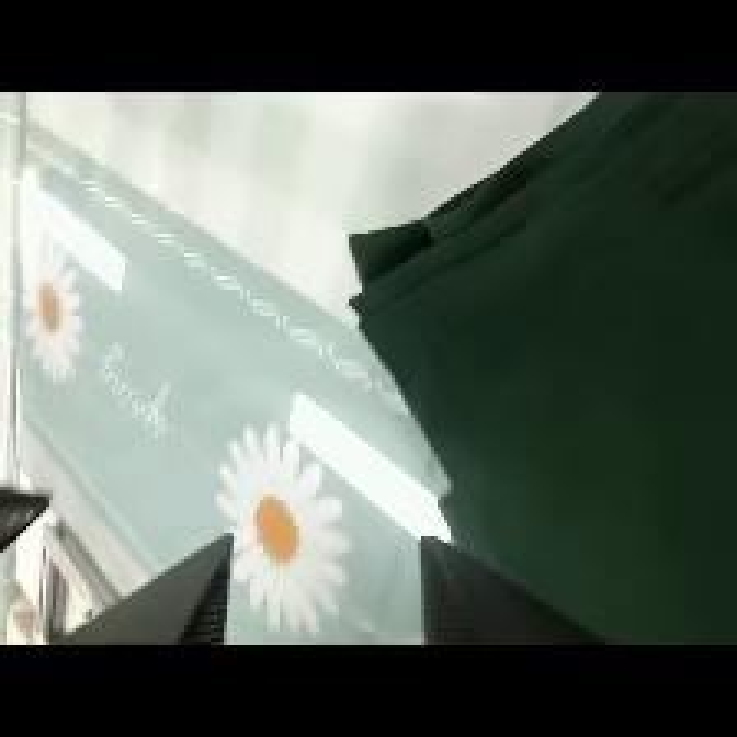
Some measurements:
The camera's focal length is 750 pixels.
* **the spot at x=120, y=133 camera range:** 49 centimeters
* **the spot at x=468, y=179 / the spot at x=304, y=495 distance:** 19 centimeters
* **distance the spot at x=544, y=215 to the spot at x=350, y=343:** 12 centimeters
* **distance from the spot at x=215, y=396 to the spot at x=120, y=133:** 19 centimeters
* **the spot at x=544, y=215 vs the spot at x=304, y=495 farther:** the spot at x=304, y=495
